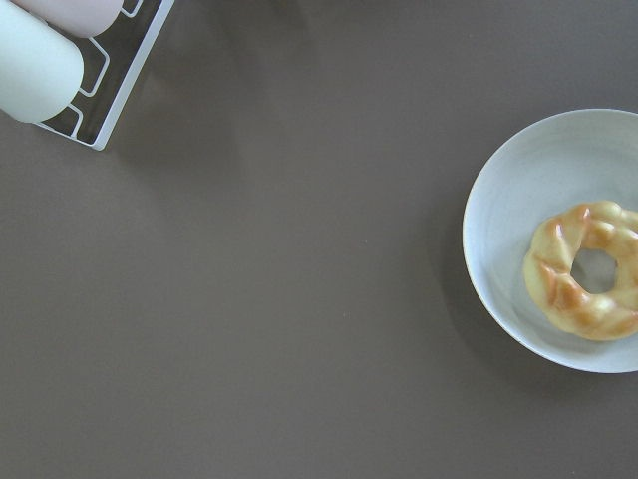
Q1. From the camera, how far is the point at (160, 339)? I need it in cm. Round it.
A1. 40

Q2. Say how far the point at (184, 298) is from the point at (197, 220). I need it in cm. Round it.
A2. 7

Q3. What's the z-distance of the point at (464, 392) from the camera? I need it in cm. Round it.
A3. 36

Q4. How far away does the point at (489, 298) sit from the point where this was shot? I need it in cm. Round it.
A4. 35

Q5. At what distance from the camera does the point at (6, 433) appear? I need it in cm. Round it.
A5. 40

